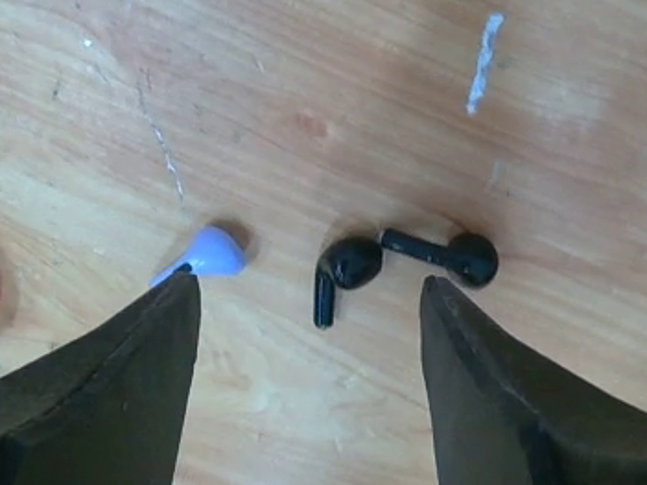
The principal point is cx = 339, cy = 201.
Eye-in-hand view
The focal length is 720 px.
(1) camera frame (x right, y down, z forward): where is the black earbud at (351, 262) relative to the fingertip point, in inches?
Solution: 0.4, -0.1, 2.0
